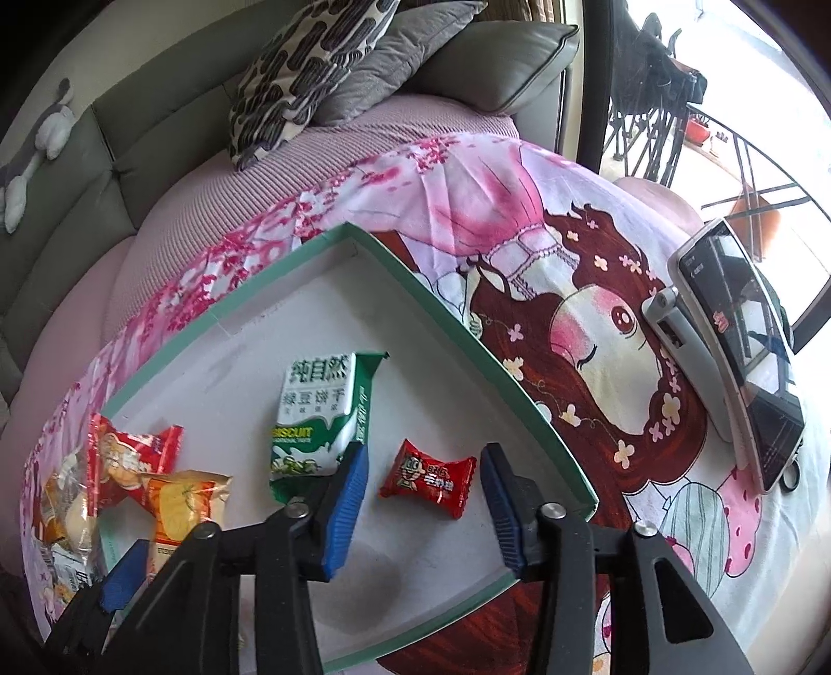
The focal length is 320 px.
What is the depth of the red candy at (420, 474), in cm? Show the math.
Real span ≈ 3.6 cm
Edges: (391, 466), (469, 489)
Span in pixels = sqrt((469 - 391)^2 + (489 - 466)^2) = 81 px
Distance from the camera = focal length * real span / span in pixels = 320 * 3.6 / 81 = 14.2 cm
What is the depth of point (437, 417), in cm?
15.8
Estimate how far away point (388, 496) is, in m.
0.139
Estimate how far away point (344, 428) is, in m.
0.135
